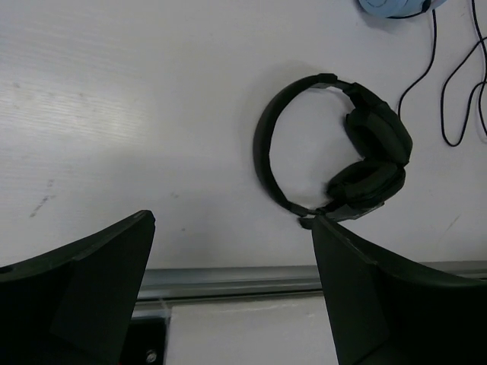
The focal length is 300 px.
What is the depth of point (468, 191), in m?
0.51
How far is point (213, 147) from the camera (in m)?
0.33
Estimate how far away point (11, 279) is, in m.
0.07
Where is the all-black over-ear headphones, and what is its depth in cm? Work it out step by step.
Pixel: (361, 189)
Edge pixels: (275, 96), (382, 204)
Apparent span = sqrt((382 - 275)^2 + (204 - 96)^2) = 152 px
Actual span ≈ 18.2 cm
Depth = focal length * actual span / apparent span = 300 * 18.2 / 152 = 35.9 cm
